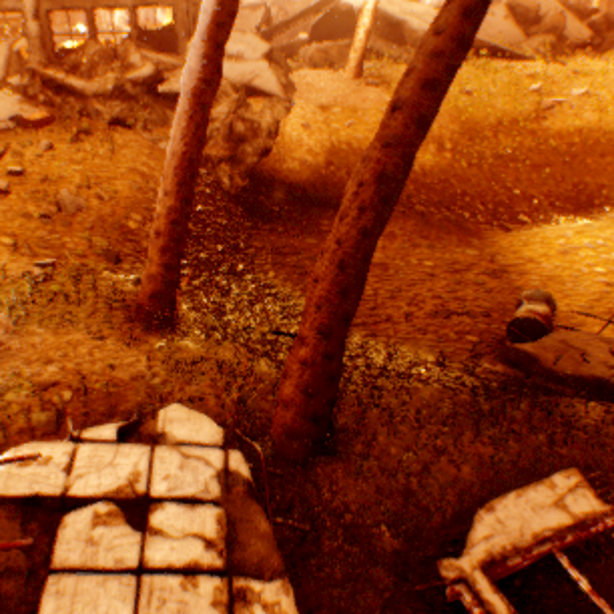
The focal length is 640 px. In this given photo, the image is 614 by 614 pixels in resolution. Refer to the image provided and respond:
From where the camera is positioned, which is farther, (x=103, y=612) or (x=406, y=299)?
(x=406, y=299)

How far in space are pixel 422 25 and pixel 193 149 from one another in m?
14.3

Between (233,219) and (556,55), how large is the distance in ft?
48.1

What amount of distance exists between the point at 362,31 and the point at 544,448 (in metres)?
14.1

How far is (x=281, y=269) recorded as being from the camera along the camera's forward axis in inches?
457

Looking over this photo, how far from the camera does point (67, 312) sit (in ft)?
24.3

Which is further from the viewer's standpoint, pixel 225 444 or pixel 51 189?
pixel 51 189

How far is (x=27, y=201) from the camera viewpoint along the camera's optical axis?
10.2 meters

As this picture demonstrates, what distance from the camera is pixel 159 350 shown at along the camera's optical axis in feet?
22.0

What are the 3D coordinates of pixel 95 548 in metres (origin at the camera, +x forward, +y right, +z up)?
(3.98, -1.34, -1.52)

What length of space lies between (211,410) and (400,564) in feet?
6.92

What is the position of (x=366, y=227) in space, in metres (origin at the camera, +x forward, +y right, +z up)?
(4.95, 0.44, 0.61)

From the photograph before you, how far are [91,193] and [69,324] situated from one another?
453cm

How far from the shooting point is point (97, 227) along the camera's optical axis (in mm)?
10137

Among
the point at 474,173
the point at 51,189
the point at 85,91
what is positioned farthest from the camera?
the point at 474,173

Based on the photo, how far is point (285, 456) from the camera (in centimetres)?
547

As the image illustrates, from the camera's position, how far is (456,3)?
4.95 m

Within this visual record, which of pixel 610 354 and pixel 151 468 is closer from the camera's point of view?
pixel 151 468

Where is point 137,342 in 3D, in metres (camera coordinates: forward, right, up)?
(6.98, -1.89, -0.39)

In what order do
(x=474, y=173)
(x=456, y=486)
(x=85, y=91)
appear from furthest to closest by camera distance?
(x=474, y=173), (x=85, y=91), (x=456, y=486)

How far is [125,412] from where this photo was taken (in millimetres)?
5673

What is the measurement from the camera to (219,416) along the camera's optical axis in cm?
583

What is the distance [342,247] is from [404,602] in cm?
266
